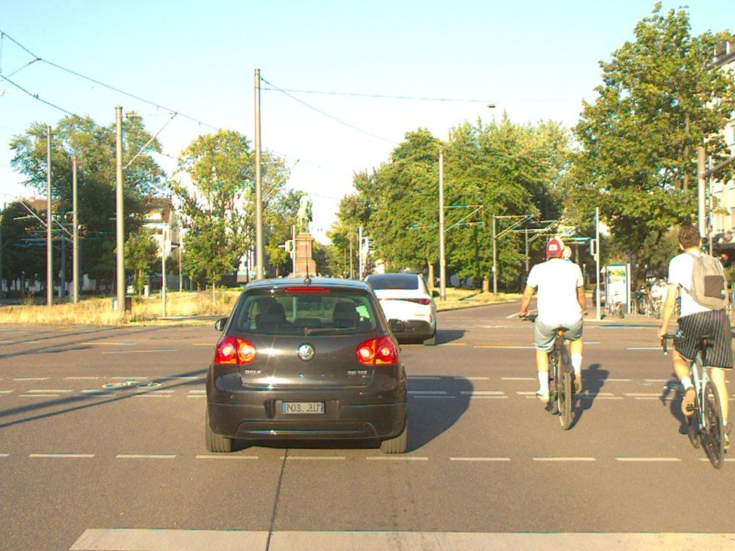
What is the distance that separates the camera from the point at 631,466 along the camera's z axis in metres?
8.91

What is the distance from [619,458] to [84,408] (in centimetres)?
608

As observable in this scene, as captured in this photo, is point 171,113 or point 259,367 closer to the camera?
point 259,367

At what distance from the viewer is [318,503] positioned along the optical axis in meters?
7.65

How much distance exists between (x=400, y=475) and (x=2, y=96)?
20.9 meters

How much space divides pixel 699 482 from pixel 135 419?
5766 mm

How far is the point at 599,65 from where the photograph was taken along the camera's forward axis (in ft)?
213

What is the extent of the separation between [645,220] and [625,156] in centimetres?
964

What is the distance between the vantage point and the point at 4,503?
23.8 ft

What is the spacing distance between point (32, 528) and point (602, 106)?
57486 millimetres

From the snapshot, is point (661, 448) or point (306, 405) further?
point (661, 448)

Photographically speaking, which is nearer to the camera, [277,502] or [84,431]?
[277,502]

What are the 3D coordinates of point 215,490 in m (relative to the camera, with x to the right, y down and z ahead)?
(-1.07, 1.44, 7.75)

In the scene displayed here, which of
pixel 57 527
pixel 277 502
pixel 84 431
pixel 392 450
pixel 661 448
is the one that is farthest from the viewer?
pixel 84 431

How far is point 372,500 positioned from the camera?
7570 mm

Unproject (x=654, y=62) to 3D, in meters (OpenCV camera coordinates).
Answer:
(13.82, -9.80, 53.35)

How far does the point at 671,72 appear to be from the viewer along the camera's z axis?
51903 millimetres

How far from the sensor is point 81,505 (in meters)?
7.26

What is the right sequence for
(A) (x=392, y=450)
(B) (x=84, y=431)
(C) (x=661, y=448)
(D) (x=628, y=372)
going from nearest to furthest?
(A) (x=392, y=450)
(C) (x=661, y=448)
(B) (x=84, y=431)
(D) (x=628, y=372)

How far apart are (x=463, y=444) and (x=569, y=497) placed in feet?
7.88

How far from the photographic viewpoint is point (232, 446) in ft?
29.5

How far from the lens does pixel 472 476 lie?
8.47 m

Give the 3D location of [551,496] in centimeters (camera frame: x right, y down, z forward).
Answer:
(129, 148, 780)
